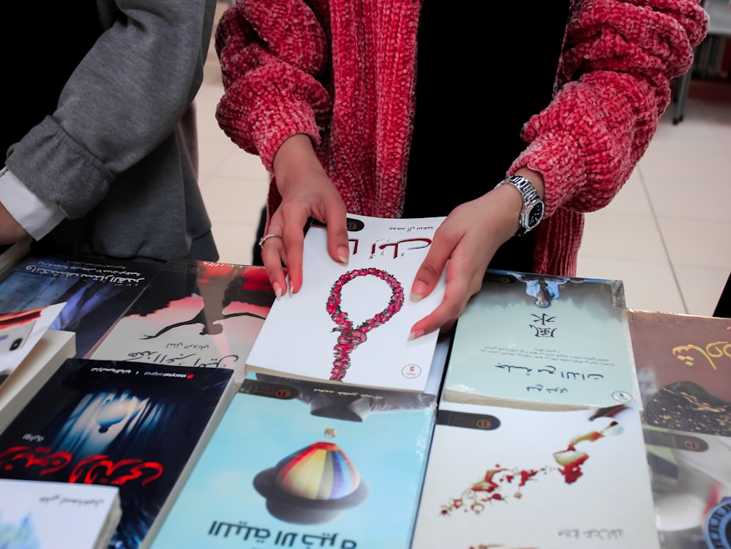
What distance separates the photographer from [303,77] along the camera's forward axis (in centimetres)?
95

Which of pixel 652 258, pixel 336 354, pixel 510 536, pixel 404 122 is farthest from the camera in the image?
pixel 652 258

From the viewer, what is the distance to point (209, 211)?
8.92 feet

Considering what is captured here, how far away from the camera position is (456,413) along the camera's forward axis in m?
0.65

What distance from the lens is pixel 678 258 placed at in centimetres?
248

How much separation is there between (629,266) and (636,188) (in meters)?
0.69

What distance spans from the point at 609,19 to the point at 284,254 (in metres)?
0.50

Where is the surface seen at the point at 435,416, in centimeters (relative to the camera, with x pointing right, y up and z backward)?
(7, -13, -65)

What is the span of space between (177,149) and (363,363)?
0.46 meters

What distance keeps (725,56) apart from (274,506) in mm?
4331

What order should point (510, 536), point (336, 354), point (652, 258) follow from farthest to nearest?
point (652, 258) > point (336, 354) > point (510, 536)

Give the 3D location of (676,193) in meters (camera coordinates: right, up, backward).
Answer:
(1.35, 0.35, -2.94)

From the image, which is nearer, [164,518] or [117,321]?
[164,518]

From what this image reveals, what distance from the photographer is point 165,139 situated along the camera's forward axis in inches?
37.5

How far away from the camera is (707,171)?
10.3 feet

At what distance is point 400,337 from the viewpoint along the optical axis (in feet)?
2.41

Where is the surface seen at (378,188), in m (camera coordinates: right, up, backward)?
(0.02, 0.13, -1.00)

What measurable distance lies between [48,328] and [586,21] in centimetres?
74

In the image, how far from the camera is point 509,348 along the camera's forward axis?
29.0 inches

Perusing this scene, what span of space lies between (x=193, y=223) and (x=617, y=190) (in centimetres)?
63

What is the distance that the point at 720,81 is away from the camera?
13.3 ft

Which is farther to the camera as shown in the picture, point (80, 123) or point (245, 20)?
point (245, 20)

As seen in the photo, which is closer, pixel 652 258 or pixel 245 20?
pixel 245 20
